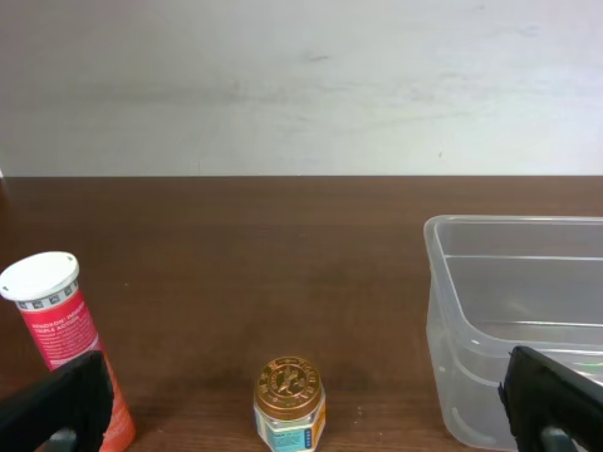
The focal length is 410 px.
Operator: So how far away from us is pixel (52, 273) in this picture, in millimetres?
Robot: 203 mm
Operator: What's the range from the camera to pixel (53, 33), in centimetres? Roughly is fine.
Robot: 59 cm
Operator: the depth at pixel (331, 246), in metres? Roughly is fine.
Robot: 0.47 m
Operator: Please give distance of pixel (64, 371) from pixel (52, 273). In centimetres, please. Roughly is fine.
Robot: 14 cm
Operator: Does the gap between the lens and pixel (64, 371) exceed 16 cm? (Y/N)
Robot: N
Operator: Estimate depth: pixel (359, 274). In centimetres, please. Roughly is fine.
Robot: 42 cm
